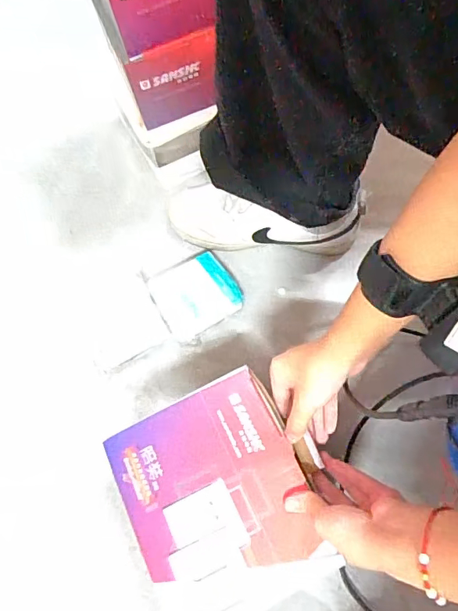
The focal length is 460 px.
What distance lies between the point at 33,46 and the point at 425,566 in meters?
0.65

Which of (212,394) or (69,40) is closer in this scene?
(212,394)

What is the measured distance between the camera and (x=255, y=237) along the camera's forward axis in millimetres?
554

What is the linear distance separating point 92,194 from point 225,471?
0.43 meters

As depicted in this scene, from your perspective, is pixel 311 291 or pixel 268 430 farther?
pixel 311 291

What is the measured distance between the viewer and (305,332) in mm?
563

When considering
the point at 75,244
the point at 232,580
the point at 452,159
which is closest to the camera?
the point at 452,159

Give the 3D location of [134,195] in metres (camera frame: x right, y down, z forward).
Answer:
(-0.134, -0.155, 0.647)

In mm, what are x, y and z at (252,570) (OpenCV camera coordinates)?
(20, 223, 384)

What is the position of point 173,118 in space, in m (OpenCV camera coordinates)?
(-0.067, -0.226, 0.553)

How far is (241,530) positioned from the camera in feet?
1.28

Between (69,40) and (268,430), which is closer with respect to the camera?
(268,430)

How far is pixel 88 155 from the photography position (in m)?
0.64

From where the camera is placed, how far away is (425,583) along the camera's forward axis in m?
0.27

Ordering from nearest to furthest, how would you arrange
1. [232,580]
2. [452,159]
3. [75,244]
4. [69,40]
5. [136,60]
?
[452,159] < [232,580] < [136,60] < [69,40] < [75,244]

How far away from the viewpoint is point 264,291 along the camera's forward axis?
0.58m

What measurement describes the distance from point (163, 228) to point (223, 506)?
0.38m

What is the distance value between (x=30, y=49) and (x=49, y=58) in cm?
2.8

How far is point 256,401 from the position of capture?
0.43 metres

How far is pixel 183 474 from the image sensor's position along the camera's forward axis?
40.5 cm

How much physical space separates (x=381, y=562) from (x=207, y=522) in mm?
148

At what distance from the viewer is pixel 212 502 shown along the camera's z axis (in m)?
0.40

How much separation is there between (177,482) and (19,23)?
541 millimetres
